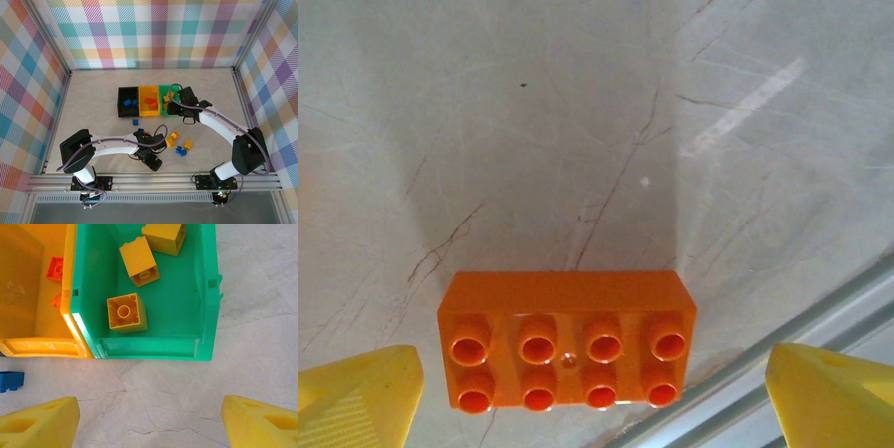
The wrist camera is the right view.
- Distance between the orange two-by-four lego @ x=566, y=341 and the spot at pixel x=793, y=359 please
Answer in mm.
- That's roughly 53 millimeters.
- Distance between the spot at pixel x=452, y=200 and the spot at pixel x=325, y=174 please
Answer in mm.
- That's roughly 30 millimeters.
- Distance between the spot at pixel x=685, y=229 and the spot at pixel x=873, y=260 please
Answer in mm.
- That's roughly 64 millimeters.
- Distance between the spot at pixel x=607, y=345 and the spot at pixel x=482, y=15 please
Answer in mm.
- That's roughly 82 millimeters.
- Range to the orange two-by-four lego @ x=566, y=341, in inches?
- Somewhere near 3.6 inches.
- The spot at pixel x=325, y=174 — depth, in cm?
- Maybe 8.9 centimeters.
